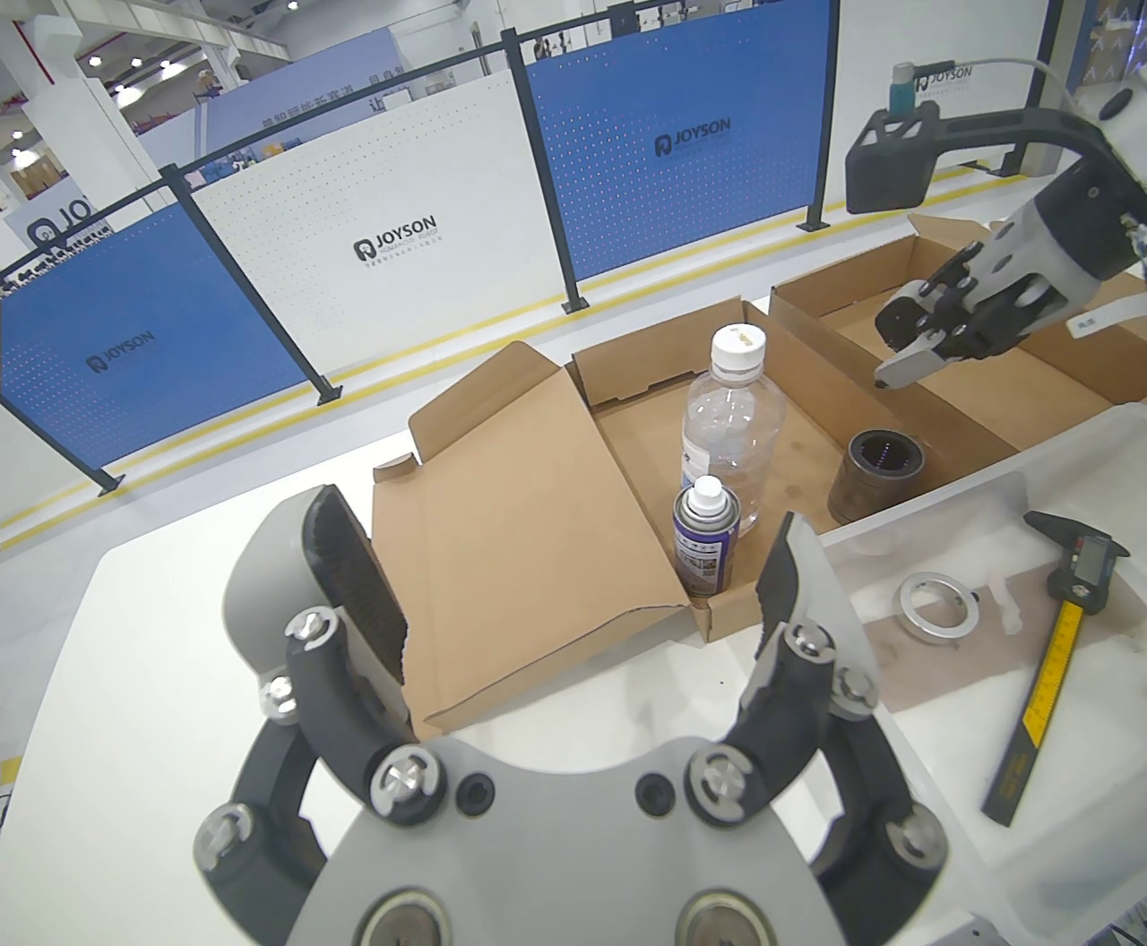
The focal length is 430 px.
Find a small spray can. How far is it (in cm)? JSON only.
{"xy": [707, 538], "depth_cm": 28.3}
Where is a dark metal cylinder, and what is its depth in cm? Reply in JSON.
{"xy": [874, 476], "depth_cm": 30.1}
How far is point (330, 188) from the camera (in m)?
1.790
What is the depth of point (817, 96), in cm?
192.7
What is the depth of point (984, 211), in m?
2.058
